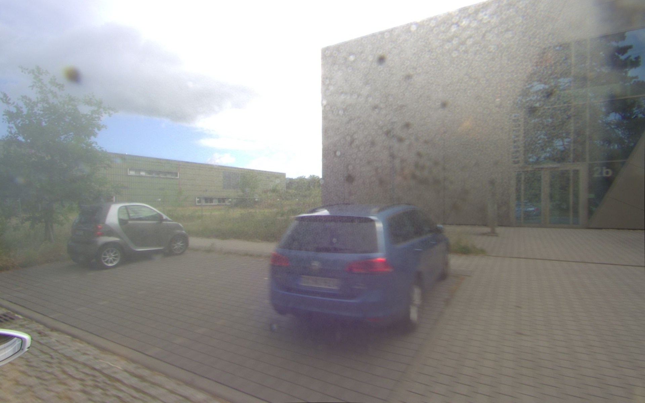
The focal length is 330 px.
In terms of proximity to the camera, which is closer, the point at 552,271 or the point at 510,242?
the point at 552,271

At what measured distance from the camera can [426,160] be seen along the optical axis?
16463 mm

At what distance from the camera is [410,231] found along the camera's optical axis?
4.30 metres

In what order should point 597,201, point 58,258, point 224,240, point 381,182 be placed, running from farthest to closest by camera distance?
point 381,182 → point 597,201 → point 224,240 → point 58,258

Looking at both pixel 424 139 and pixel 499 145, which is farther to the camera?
pixel 424 139

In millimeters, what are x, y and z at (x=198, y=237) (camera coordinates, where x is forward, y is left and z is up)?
(13314, 5023, -1147)

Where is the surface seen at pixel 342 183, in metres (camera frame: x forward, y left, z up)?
(18.92, -1.14, 1.34)

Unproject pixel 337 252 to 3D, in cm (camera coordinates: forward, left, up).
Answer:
(347, -15, -45)

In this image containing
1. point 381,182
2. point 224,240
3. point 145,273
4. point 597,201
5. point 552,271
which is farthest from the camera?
point 381,182

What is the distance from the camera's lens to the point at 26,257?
28.2ft

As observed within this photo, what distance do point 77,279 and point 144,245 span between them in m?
1.96

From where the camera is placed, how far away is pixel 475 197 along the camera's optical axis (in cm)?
1535

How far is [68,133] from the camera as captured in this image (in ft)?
34.9

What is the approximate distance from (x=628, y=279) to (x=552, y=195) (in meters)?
9.17

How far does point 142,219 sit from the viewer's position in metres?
9.50

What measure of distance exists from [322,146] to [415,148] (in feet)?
18.2

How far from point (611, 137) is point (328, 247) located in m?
45.3

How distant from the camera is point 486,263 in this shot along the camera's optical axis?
24.6 feet

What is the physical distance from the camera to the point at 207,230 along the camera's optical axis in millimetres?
13623

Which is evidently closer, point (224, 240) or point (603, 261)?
point (603, 261)

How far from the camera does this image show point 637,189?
1246 centimetres

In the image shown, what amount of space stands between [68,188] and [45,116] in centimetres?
224

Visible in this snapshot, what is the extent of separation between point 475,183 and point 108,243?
569 inches
